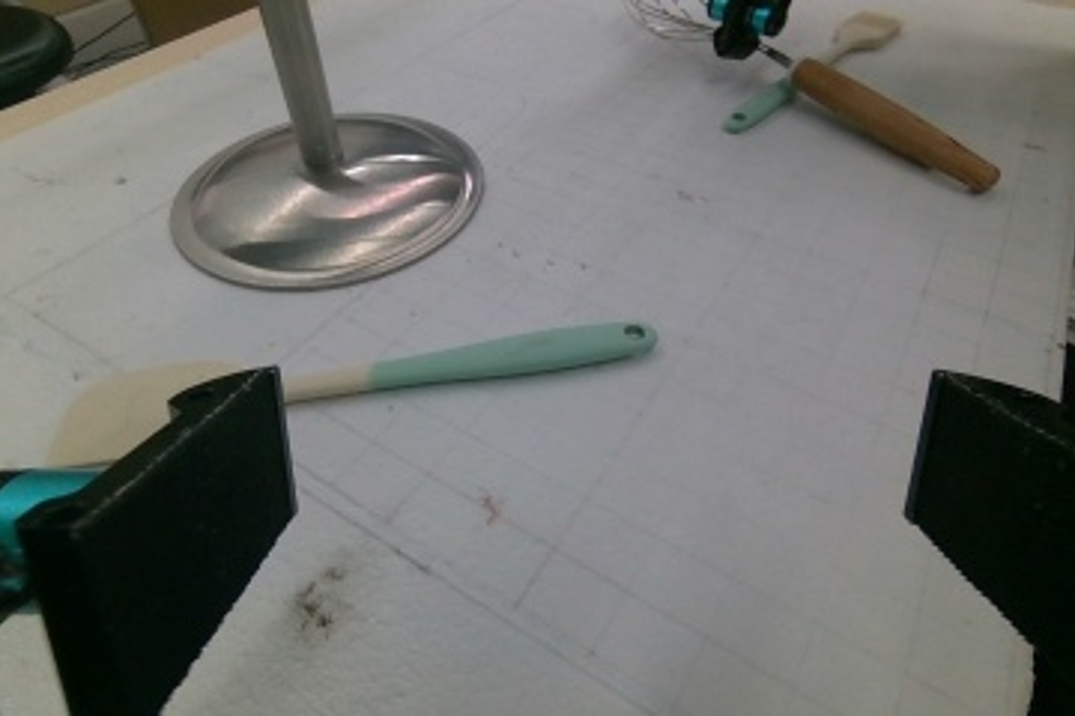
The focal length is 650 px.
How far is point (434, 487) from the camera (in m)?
0.205
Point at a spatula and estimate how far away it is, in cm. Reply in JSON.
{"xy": [117, 413], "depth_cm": 22.6}
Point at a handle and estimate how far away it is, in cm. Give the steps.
Pixel: (885, 120)
Endpoints: (795, 66), (990, 183)
Size in the image = √((990 − 795)² + (183 − 66)²) = 227 px
True size ≈ 11.7 cm
Depth = focal length × true size / size in the image = 650 × 11.7 / 227 = 33.5 cm
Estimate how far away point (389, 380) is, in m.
0.231
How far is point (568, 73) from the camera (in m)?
0.405
